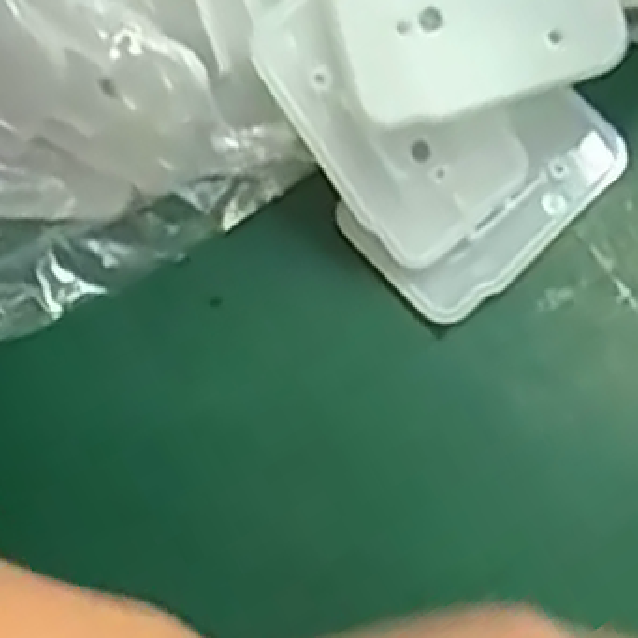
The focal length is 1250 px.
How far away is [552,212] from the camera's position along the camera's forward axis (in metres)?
0.315

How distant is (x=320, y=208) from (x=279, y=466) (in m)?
0.066

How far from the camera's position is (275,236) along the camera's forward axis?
31.8 centimetres

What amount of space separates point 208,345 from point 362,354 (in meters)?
0.038

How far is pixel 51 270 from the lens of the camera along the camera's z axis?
1.039 feet

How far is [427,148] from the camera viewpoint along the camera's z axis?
0.310 meters

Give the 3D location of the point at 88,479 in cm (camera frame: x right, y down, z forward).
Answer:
(-5.7, 4.0, 31.2)

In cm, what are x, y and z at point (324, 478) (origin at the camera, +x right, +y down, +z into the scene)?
(0.1, 4.0, 31.2)

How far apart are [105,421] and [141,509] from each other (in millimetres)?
24

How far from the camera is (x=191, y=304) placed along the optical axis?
0.315m

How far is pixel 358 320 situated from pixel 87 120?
0.264ft

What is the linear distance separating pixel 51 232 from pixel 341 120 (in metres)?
0.078

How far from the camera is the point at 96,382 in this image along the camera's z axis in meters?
0.314

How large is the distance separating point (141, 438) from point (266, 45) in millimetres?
99

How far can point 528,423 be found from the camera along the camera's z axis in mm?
309

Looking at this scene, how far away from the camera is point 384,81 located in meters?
0.296

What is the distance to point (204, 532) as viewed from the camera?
0.312 metres

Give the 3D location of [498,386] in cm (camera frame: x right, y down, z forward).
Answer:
(4.5, 1.7, 31.1)
